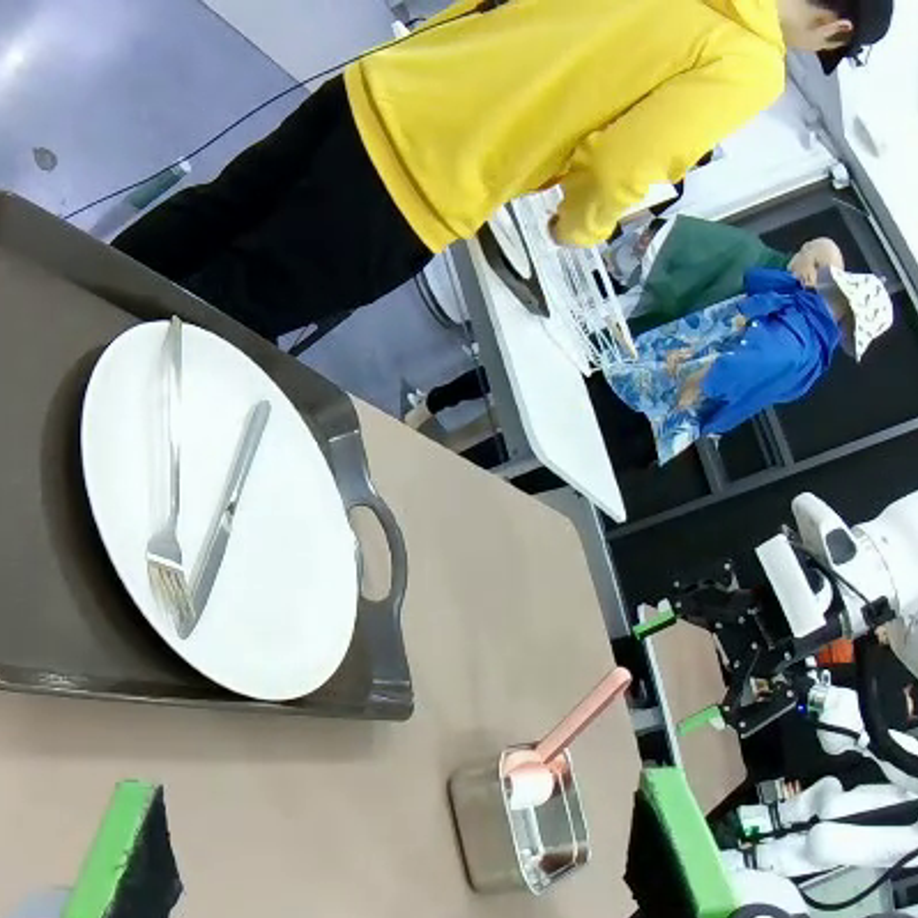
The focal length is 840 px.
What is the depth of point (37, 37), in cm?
186.9
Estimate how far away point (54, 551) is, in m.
0.41
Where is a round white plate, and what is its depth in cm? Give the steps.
Position in the image: (277, 626)
Edge pixels: (129, 333), (308, 691)
Size in pixels = √((308 − 129)² + (691 − 333)²) = 400 px
True size ≈ 24.9 cm
Depth = focal length × true size ÷ size in pixels = 840 × 24.9 ÷ 400 = 52.3 cm
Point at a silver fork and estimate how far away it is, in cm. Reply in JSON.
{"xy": [164, 551], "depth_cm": 46.2}
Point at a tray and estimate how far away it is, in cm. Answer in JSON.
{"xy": [40, 620], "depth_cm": 38.5}
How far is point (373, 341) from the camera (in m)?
3.14
